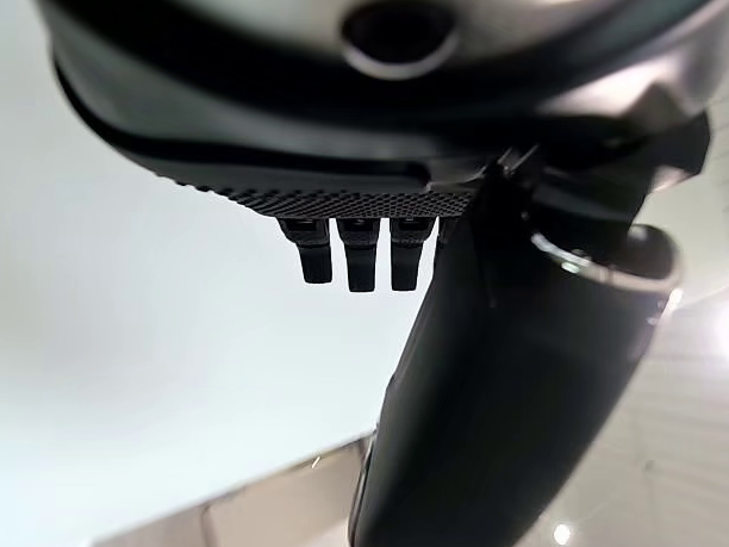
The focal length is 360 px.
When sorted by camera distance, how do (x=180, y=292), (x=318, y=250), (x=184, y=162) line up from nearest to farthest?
(x=184, y=162) < (x=318, y=250) < (x=180, y=292)

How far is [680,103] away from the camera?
5.0cm

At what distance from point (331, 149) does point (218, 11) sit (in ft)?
0.079

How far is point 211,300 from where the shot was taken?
538 millimetres

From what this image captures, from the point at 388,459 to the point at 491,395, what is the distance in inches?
1.18

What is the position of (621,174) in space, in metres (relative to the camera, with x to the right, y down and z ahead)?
(0.040, -0.015, 0.056)

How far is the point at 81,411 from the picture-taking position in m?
0.505

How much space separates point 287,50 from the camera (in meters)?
0.049

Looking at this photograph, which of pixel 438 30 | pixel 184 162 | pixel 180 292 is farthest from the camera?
pixel 180 292

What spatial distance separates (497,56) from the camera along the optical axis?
0.047m

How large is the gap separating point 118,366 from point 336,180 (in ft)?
1.863

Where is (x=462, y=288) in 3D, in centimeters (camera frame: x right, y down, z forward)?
(1.7, 0.3, 6.2)

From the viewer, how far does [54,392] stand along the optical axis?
0.483 m

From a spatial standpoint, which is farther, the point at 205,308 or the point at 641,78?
the point at 205,308

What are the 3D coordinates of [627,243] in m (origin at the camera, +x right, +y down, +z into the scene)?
(0.044, -0.005, 0.059)

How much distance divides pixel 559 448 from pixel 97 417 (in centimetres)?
63.5

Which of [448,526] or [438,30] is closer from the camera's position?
[438,30]

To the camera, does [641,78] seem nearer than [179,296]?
Yes

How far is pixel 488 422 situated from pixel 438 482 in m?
0.017

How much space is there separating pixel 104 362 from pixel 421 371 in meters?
0.571

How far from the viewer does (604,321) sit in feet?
0.174

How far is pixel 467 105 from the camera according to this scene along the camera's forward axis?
0.051 metres

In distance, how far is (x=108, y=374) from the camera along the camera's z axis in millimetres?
507
